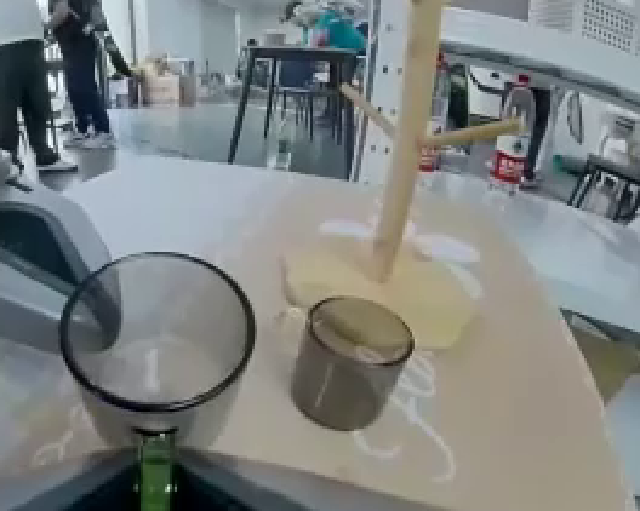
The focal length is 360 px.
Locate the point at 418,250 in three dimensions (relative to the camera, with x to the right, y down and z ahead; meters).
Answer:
(0.103, -0.005, 0.408)

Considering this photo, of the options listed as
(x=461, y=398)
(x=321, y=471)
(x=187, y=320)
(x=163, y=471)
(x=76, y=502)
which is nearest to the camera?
(x=76, y=502)

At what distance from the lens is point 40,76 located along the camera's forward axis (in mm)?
1474

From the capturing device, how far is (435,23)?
9.06 inches

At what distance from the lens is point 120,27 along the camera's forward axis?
426.6 cm

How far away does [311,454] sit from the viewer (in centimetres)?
17.7

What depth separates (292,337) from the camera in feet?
0.82

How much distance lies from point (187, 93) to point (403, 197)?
523.7 centimetres

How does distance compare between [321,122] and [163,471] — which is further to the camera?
[321,122]

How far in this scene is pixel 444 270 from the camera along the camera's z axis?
14.50 inches

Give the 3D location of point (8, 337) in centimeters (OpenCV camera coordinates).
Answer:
(-12.1, 3.4, 10.7)

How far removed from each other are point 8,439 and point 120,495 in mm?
115

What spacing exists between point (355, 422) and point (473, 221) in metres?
0.41

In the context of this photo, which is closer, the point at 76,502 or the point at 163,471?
the point at 76,502

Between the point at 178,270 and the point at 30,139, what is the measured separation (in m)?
2.34

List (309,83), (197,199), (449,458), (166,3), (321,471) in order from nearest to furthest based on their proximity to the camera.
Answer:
(321,471) < (449,458) < (197,199) < (309,83) < (166,3)

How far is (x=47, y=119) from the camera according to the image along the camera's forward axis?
1.67 metres

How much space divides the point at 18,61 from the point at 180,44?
447.2cm

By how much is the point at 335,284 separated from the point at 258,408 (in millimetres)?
133

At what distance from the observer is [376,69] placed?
1.838ft

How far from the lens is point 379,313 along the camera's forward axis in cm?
21.2

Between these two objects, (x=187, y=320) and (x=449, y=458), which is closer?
(x=187, y=320)

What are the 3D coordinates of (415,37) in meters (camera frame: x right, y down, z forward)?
(0.071, -0.138, 0.236)
